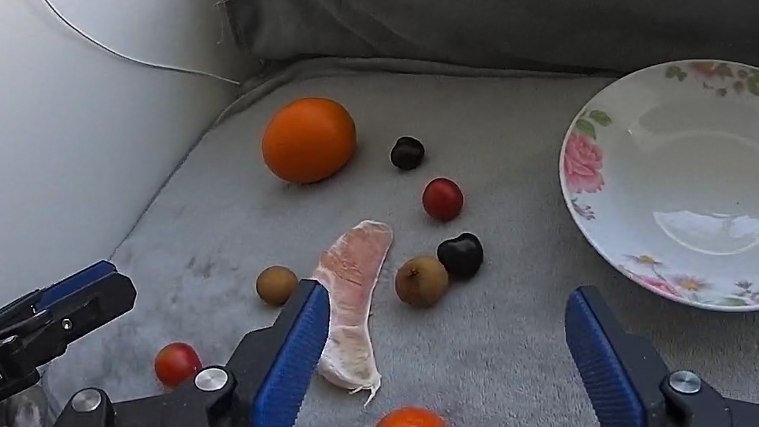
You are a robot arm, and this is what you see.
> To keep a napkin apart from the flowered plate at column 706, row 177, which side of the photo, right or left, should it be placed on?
left
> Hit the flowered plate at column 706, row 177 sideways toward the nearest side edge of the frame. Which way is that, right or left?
right
